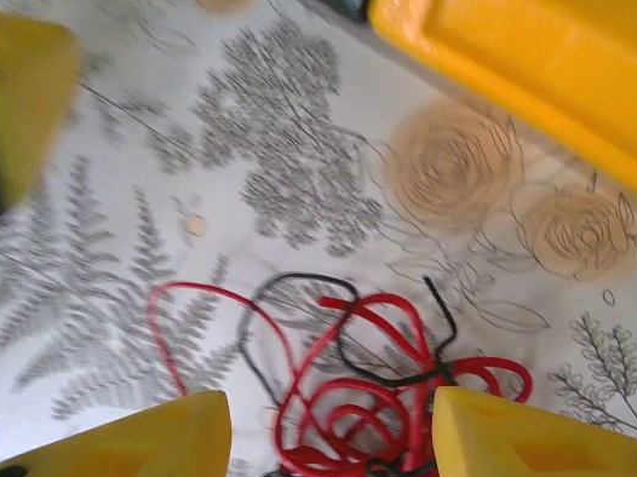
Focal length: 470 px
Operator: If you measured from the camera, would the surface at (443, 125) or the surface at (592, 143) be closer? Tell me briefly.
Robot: Going with the surface at (592, 143).
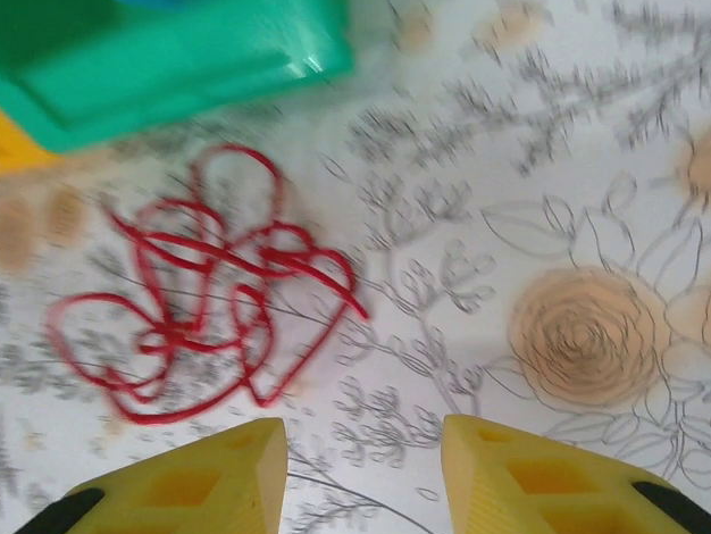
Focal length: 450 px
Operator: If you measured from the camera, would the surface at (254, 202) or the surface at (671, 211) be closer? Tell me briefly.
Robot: Going with the surface at (671, 211).
